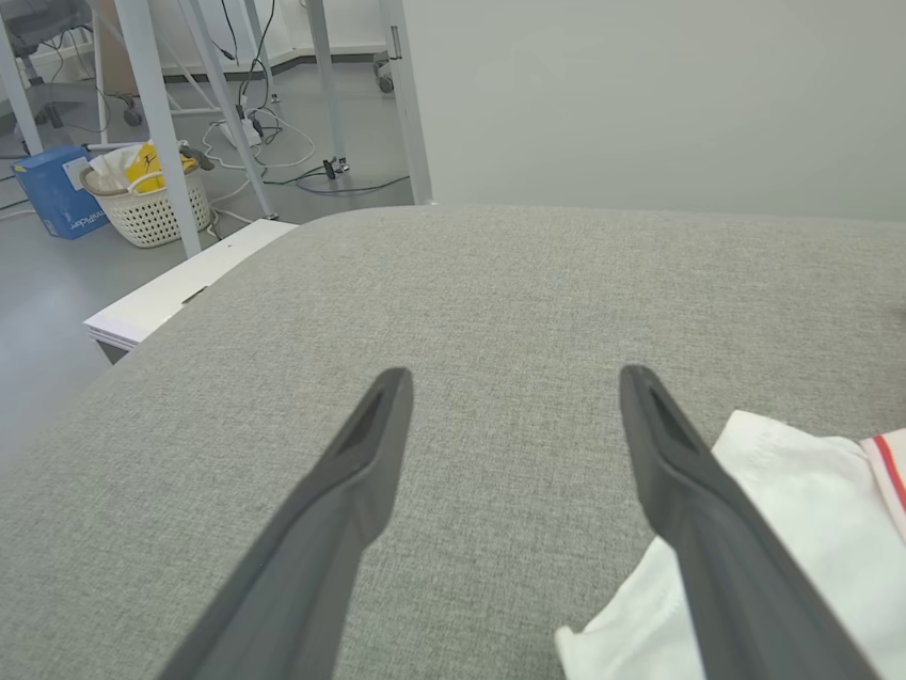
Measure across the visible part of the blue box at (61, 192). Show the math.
Real size ≈ 22.0 cm
Edge pixels: (45, 150), (78, 236)
Size in pixels = sqrt((78 - 45)^2 + (236 - 150)^2) = 92 px
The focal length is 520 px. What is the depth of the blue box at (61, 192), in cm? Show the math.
Distance = focal length * real size / size in pixels = 520 * 22.0 / 92 = 124.3 cm
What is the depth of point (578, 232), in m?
0.370
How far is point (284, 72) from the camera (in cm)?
290.2
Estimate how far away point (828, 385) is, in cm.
22.4
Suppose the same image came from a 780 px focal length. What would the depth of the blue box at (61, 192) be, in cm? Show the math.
Distance = focal length * real size / size in pixels = 780 * 22.0 / 92 = 186.5 cm
